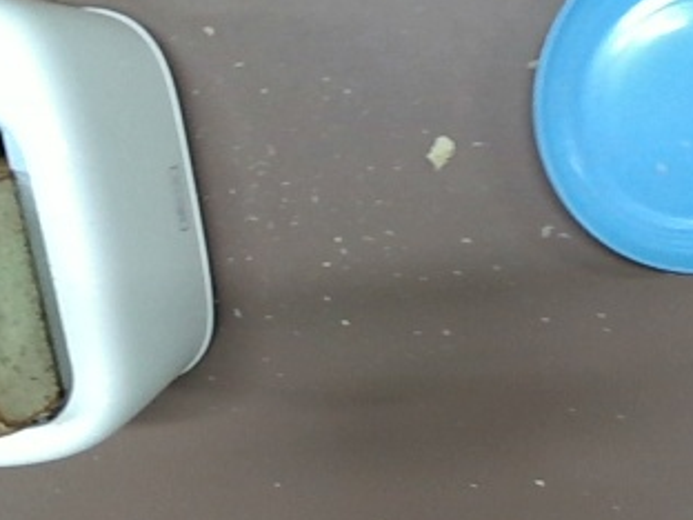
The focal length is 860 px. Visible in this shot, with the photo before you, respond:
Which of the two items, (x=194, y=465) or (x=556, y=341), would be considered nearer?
(x=556, y=341)

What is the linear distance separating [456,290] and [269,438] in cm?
16.1

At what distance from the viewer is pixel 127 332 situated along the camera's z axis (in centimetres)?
41.9

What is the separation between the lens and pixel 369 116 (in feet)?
1.730

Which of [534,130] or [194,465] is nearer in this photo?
[534,130]

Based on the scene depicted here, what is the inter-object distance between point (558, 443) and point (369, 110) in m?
0.245

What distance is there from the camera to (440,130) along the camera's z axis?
1.717 ft

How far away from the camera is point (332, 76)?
20.69 inches

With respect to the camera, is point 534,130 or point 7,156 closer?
point 7,156

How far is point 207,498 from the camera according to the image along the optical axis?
59.0cm

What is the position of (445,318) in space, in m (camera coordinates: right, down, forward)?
(0.063, 0.038, 0.545)

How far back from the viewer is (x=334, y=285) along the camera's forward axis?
550mm

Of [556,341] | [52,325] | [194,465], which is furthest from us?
[194,465]

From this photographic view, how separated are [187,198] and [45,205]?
136mm

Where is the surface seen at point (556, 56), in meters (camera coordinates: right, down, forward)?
(0.120, -0.116, 0.488)

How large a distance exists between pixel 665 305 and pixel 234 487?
0.309 meters

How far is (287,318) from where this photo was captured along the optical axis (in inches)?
21.98

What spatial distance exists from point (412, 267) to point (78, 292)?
0.216 m

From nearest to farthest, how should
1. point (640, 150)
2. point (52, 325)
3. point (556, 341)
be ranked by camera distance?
point (52, 325), point (640, 150), point (556, 341)

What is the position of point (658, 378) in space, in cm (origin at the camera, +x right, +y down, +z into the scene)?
(19.9, 7.6, 53.5)

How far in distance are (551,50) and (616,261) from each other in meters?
0.135

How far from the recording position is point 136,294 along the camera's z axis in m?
0.430

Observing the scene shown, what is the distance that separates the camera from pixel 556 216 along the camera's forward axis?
20.63 inches
